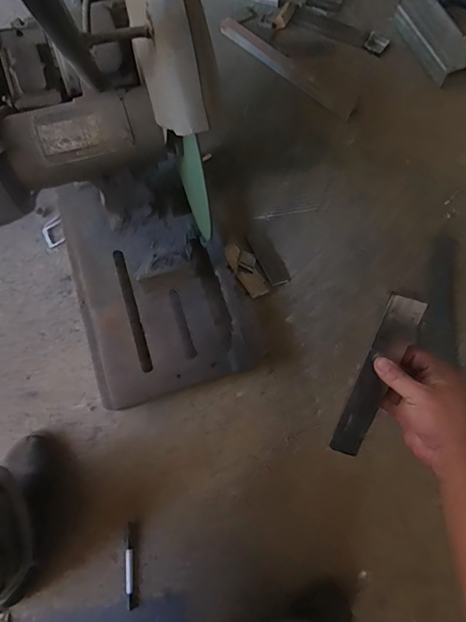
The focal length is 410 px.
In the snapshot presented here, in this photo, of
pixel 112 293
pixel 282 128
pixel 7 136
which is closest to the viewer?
pixel 7 136

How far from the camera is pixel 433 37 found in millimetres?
1002

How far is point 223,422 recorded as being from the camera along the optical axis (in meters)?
0.789

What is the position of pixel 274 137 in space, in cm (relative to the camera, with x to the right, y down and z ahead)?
(9.8, -41.2, 98.0)

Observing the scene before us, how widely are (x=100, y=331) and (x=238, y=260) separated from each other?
1.045 ft

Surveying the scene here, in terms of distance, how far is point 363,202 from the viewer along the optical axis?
36.79 inches

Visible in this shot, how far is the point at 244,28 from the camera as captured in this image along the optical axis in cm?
107.1

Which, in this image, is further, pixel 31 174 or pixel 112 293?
pixel 112 293

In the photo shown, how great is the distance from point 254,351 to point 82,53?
58.8 cm

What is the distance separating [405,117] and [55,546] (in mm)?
1175

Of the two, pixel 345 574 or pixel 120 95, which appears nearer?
pixel 120 95

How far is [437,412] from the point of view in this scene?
424 millimetres

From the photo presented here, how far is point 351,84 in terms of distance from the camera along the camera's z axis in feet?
3.282

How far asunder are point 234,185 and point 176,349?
1.338ft

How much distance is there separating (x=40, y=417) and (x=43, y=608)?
12.68 inches

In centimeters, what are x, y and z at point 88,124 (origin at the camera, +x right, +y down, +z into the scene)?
(-17.1, -22.1, 49.2)

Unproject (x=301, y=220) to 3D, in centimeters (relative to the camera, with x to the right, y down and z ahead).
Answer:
(15.5, -20.4, 92.6)

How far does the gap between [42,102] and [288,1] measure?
907mm

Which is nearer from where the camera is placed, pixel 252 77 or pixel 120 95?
pixel 120 95

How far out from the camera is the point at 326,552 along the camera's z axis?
2.256ft

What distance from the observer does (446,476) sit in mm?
406

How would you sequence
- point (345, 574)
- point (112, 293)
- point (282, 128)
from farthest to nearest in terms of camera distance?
1. point (282, 128)
2. point (112, 293)
3. point (345, 574)

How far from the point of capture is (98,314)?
0.799m
